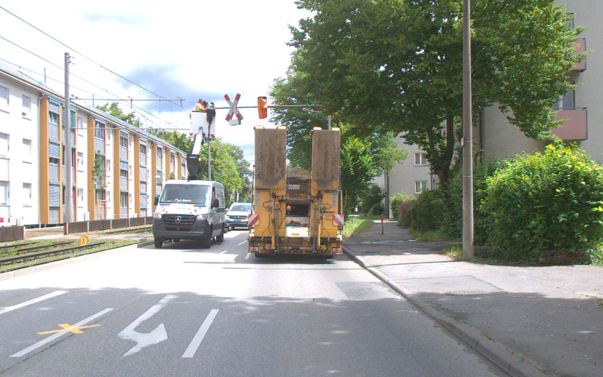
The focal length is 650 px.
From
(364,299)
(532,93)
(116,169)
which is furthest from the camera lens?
(116,169)

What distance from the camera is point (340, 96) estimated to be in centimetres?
2618

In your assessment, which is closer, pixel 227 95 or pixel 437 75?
pixel 437 75

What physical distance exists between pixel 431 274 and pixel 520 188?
152 inches

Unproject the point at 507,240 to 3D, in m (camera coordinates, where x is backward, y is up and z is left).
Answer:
(-16.23, -1.24, -5.14)

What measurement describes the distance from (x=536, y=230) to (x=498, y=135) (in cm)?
1196

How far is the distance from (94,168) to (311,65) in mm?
26635

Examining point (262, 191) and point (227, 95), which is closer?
point (262, 191)

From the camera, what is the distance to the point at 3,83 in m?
37.9

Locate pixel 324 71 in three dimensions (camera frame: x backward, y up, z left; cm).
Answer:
(-2478, 421, -87)

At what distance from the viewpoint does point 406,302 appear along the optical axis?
10541mm

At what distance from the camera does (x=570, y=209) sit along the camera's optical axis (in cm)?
1539

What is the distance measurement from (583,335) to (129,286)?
26.4 feet

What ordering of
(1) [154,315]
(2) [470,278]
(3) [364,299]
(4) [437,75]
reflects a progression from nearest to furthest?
(1) [154,315] < (3) [364,299] < (2) [470,278] < (4) [437,75]

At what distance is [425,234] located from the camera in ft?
86.1

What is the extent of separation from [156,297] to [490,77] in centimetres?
1605

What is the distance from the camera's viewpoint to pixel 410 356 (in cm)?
673

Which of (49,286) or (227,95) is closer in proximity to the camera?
(49,286)

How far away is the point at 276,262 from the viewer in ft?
58.3

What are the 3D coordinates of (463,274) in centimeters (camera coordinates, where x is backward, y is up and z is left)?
(-1357, -170, -338)

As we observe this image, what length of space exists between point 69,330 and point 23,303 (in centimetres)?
252

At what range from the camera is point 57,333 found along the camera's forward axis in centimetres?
773

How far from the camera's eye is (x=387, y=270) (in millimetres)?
14941
